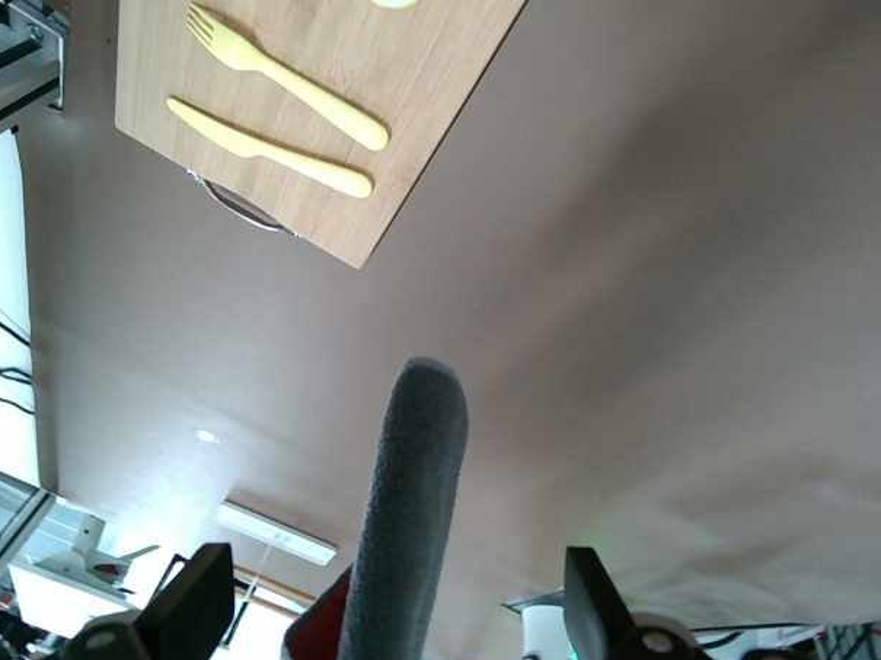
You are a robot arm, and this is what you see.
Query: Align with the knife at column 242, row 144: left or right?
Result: left
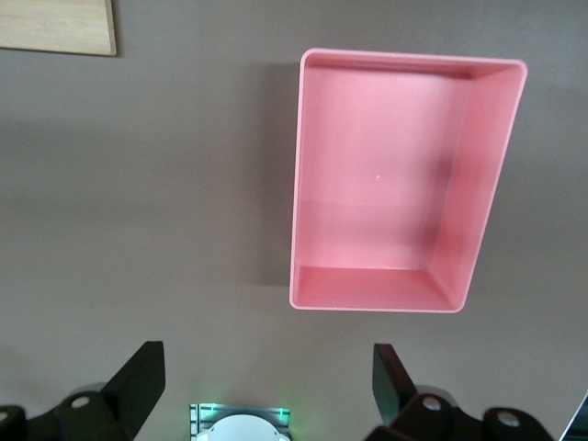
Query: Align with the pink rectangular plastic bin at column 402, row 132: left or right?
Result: right
